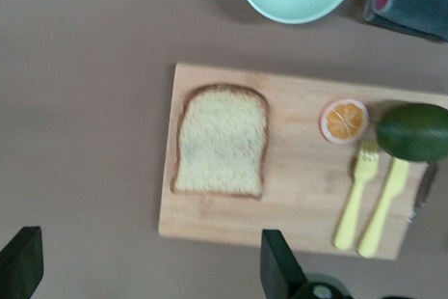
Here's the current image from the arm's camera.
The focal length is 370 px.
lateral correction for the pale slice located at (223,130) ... Right
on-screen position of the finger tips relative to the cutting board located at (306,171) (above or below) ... Below
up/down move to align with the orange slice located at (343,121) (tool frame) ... 6 mm up
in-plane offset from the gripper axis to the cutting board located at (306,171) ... 174 mm right; 62 mm down
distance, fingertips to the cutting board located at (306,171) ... 352 mm
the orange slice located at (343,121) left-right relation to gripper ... Right
